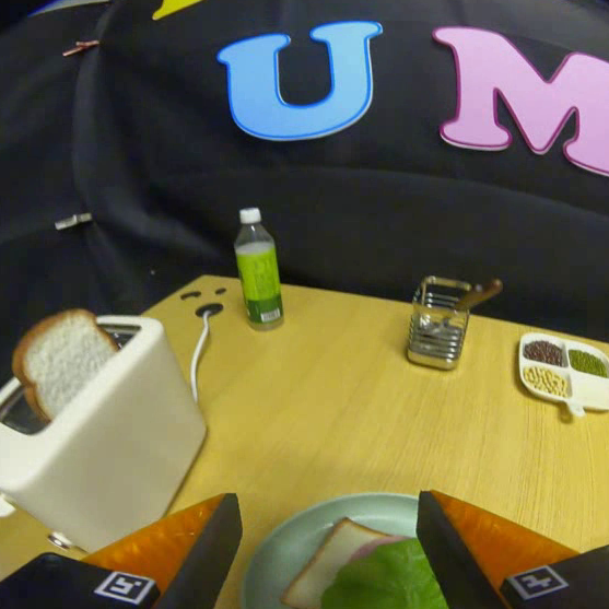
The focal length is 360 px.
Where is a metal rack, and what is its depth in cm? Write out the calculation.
Location: (441, 324)
Edge pixels: (411, 317), (466, 327)
Span in pixels = sqrt((466 - 411)**2 + (327 - 317)**2) = 56 px
Actual span ~ 7.6 cm
Depth = focal length * actual span / span in pixels = 360 * 7.6 / 56 = 48.9 cm
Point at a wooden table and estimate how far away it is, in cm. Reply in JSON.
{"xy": [336, 410], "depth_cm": 43.0}
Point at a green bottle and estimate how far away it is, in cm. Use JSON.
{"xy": [257, 270], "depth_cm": 52.4}
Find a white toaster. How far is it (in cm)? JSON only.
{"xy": [96, 443], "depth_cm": 21.0}
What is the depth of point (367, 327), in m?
0.60
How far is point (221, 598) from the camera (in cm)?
22.2
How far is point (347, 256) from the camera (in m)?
0.69
